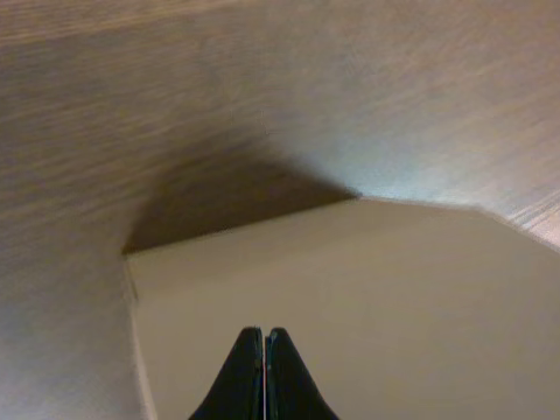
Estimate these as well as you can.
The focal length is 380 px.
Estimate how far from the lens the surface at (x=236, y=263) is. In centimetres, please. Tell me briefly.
In camera coordinates, the surface at (x=236, y=263) has a depth of 19.4 cm.
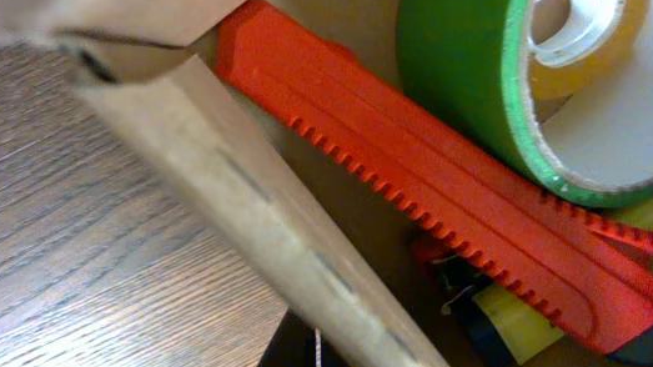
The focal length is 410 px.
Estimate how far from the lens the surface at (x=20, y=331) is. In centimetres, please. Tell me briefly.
In camera coordinates, the surface at (x=20, y=331) has a depth of 12.3 cm.
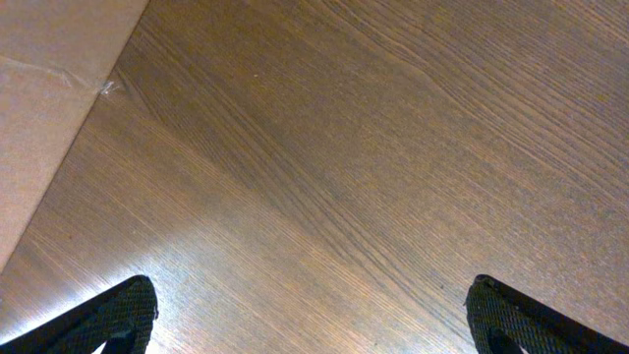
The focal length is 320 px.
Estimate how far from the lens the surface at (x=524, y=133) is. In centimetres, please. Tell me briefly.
In camera coordinates, the surface at (x=524, y=133) has a depth of 26.2 cm.
